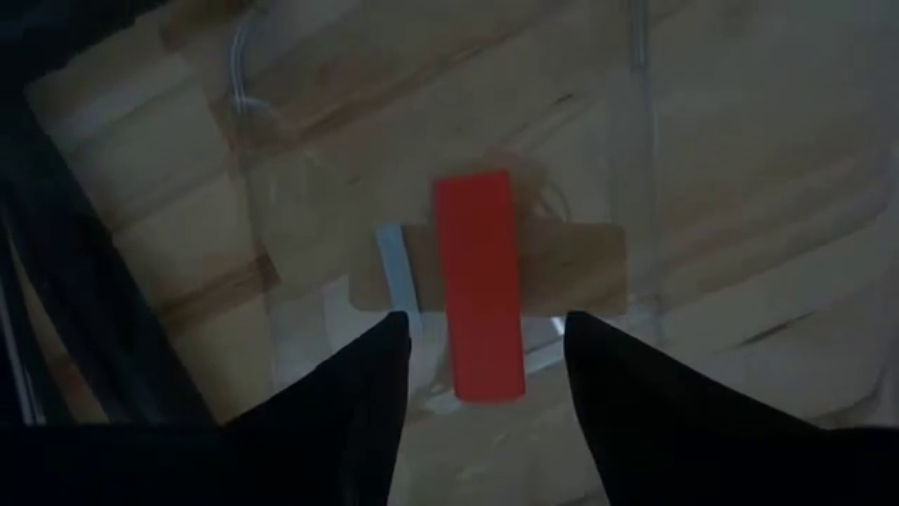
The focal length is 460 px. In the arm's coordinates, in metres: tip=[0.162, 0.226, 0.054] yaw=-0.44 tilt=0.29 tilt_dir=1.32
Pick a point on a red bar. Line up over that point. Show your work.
Red bar: at (479, 302)
Where the gripper would land: (490, 305)
Offset right in the picture ≈ -0.005 m
Offset up in the picture ≈ 0.001 m
Picture right, in the arm's axes = (cos(yaw), sin(yaw)) = (cos(-0.44), sin(-0.44)) = (0.905, -0.426)
Picture up, in the arm's axes = (-sin(yaw), cos(yaw)) = (0.426, 0.905)
Move = offset right × picture right + offset up × picture up = -0.005 × (0.905, -0.426) + 0.001 × (0.426, 0.905) = (-0.004, 0.003) m
Goal = tip + move = (0.162, 0.226) + (-0.004, 0.003) = (0.158, 0.229) m
Distance to move = √((-0.004)² + 0.003²) = 0.005 m
Already lined up (within 0.02 m)? 0.005 < 0.02, so yes
